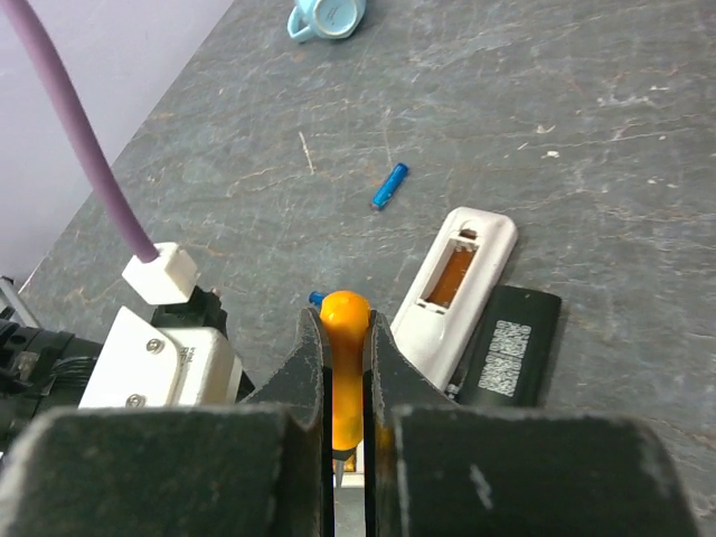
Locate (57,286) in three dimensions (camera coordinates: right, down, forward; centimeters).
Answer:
(-38.5, 2.3, 55.8)

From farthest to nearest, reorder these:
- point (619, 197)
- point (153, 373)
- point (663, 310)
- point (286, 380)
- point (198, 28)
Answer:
point (198, 28)
point (619, 197)
point (663, 310)
point (153, 373)
point (286, 380)

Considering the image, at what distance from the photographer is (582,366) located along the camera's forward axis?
0.770 ft

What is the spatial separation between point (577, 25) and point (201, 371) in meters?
0.375

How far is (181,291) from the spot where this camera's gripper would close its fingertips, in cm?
6.5

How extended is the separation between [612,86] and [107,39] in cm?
68.9

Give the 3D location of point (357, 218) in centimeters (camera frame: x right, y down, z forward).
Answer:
(0.1, -4.1, 36.0)

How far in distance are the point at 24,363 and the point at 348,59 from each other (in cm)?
41.0

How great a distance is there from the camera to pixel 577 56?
32.8 cm

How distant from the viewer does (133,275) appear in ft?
0.546

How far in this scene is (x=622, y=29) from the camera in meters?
0.319

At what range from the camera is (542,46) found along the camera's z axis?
0.349 meters

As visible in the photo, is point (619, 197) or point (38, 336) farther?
point (619, 197)

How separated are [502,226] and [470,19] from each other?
245 mm

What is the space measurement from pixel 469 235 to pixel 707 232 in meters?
0.128

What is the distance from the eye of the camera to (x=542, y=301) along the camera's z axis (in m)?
0.246

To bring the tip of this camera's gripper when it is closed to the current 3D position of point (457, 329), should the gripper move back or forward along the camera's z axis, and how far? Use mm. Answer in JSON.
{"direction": "forward", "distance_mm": 109}

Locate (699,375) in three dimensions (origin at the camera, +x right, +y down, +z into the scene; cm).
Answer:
(16.6, 5.1, 20.9)

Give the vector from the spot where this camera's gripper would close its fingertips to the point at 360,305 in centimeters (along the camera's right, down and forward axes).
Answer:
(0.4, -0.7, -2.1)

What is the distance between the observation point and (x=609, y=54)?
315mm

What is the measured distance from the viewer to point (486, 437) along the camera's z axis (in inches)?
1.27

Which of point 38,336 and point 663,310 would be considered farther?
point 663,310

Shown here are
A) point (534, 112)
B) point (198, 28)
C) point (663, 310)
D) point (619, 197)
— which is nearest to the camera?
point (663, 310)

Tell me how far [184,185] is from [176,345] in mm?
409

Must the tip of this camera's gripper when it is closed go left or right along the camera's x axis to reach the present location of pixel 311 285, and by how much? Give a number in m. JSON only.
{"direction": "left", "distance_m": 0.034}

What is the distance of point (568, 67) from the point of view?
0.327 m
